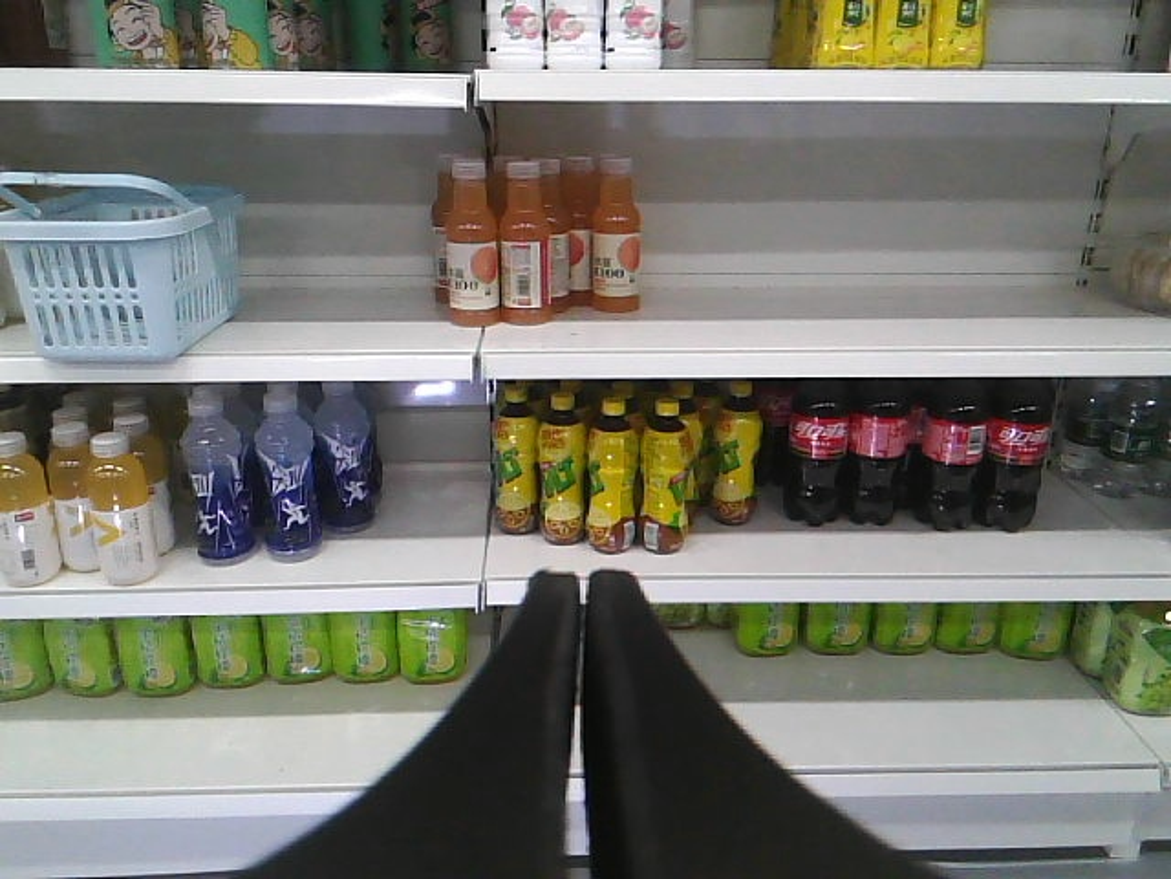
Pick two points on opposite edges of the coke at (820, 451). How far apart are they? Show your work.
Actual size ≈ 7.0 cm
Opposite edges: (792, 449), (845, 454)
Size in pixels = √((845 − 792)² + (454 − 449)²) = 53 px
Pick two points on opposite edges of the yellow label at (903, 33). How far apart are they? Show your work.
Actual size ≈ 5.7 cm
Opposite edges: (877, 33), (928, 33)
Size in pixels = 928 − 877 = 51 px
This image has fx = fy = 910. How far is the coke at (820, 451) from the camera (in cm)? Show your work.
Depth = focal length × actual size / size in pixels = 910 × 7.0 / 53 = 120.2 cm
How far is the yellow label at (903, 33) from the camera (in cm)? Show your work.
Depth = focal length × actual size / size in pixels = 910 × 5.7 / 51 = 101.7 cm
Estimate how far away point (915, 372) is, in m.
1.047
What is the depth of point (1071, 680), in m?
1.352
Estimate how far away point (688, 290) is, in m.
1.326
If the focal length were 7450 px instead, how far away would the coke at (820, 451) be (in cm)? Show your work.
Depth = focal length × actual size / size in pixels = 7450 × 7.0 / 53 = 984.0 cm
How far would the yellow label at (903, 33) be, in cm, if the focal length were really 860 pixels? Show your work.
Depth = focal length × actual size / size in pixels = 860 × 5.7 / 51 = 96.1 cm
